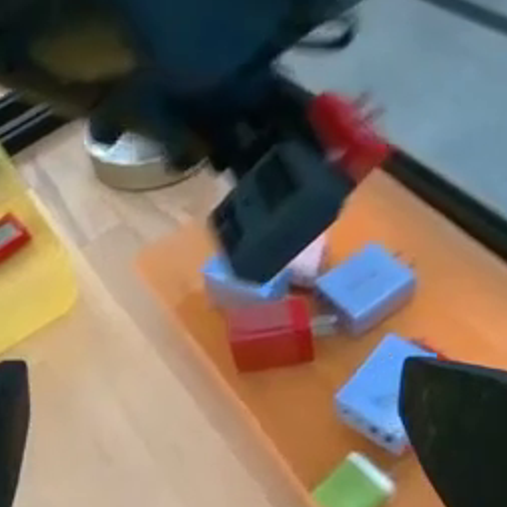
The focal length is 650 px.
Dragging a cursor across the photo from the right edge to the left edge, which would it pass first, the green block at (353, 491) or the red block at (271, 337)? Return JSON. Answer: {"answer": "the green block"}
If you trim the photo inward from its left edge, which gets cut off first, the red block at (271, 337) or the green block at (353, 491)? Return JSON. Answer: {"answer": "the red block"}
